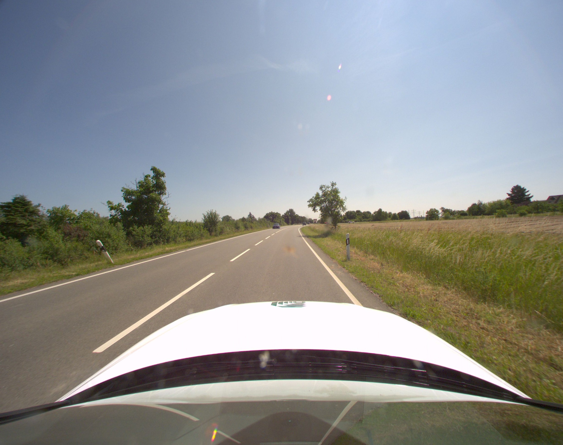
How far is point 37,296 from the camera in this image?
4538 millimetres

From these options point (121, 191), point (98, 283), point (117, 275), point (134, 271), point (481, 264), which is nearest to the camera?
point (481, 264)

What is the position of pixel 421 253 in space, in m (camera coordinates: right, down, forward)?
(3.96, 0.92, 6.12)

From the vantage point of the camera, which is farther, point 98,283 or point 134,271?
point 134,271

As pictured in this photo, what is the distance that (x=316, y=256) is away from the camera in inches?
365

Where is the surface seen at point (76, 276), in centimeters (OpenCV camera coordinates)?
(-628, 165, 633)

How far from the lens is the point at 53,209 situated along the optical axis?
17.8m

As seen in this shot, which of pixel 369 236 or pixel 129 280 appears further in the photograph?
pixel 369 236

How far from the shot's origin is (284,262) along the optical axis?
8.00 meters

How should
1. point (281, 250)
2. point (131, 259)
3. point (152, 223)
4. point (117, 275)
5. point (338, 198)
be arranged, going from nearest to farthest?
point (117, 275)
point (131, 259)
point (281, 250)
point (152, 223)
point (338, 198)

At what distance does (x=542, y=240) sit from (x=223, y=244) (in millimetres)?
14651

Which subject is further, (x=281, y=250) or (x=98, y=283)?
(x=281, y=250)

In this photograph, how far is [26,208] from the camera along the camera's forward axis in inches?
1409

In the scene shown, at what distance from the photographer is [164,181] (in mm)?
16982

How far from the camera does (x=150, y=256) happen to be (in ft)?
32.9

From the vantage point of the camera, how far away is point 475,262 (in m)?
4.44

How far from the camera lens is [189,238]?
1981cm

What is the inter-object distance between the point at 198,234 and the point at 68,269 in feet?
42.5

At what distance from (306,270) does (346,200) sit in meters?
18.4

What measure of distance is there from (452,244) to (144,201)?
18607 millimetres

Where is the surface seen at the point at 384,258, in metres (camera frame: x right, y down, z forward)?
(4.03, 1.47, 8.53)

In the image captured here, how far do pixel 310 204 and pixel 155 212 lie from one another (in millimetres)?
15160

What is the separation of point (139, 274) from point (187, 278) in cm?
169
